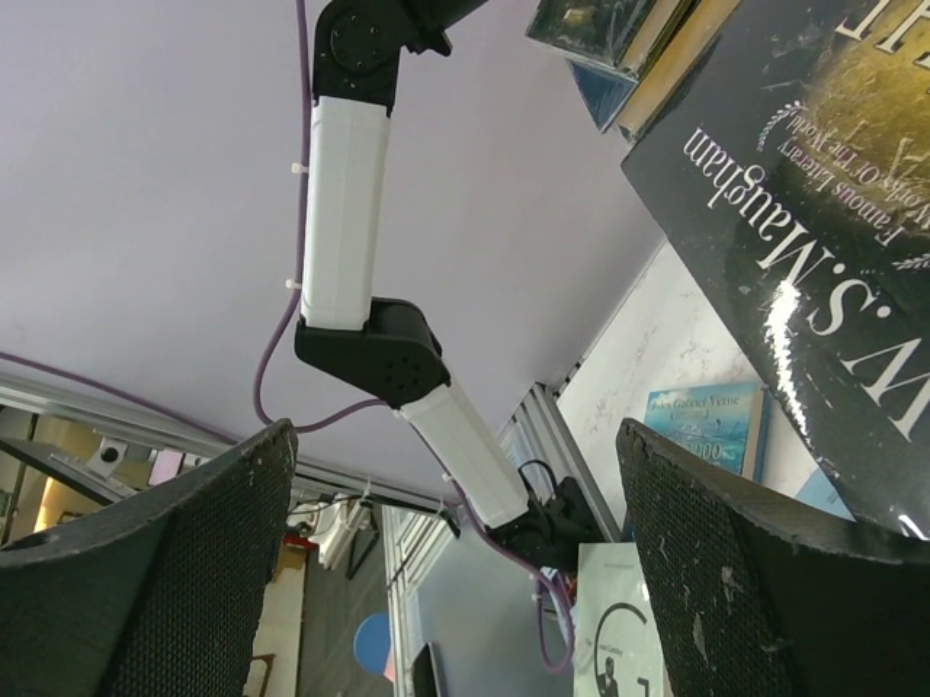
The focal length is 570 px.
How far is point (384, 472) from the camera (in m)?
1.001
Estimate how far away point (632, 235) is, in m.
0.852
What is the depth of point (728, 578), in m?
0.086
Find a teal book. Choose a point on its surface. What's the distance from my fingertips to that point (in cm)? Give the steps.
Where the fingertips would meet: at (455, 429), depth ≈ 14.9 cm
Teal book: at (718, 421), depth ≈ 55.1 cm
Ahead = object depth - fingertip depth = 55.1 - 14.9 = 40.2 cm
Right of the fingertips ≈ 25.1 cm
Down from the fingertips ≈ 5.0 cm
Total distance = √(ahead² + right² + down²) = √(40.2² + 25.1² + 5.0²) = 47.7 cm
